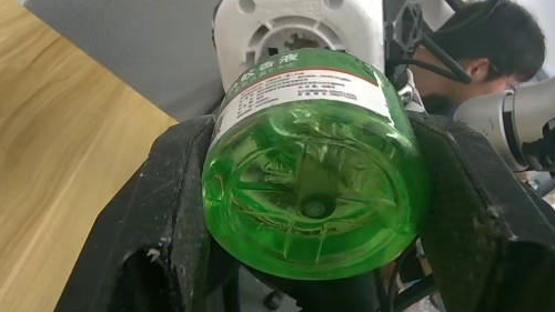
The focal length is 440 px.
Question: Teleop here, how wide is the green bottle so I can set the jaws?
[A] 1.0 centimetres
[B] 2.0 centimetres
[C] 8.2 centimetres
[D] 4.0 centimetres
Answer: D

